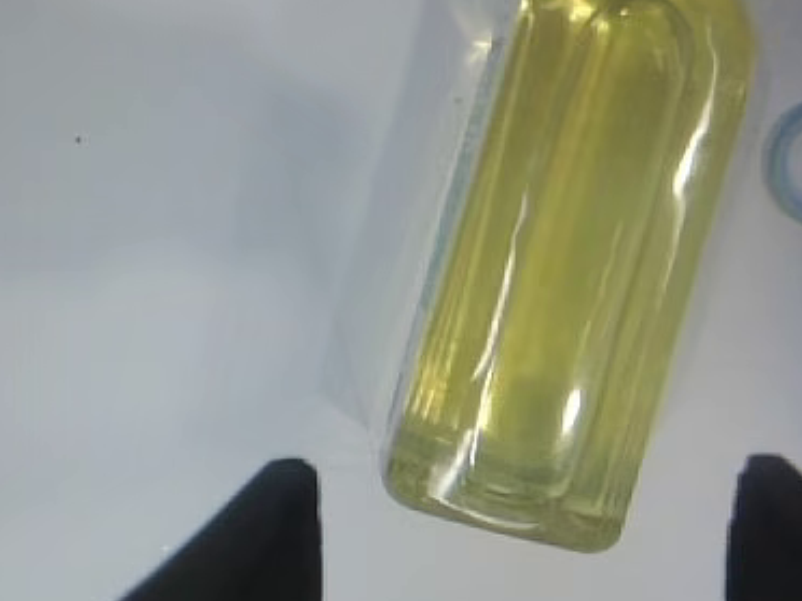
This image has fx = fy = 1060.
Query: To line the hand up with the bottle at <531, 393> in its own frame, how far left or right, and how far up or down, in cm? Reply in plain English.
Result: To line the gripper up with the bottle at <531, 393> in its own frame, it should move 0.3 centimetres right and 4.2 centimetres down.
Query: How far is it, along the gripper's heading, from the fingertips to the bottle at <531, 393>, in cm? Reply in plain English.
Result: The forward distance from the fingertips along the approach axis to the bottle at <531, 393> is 11.1 centimetres.
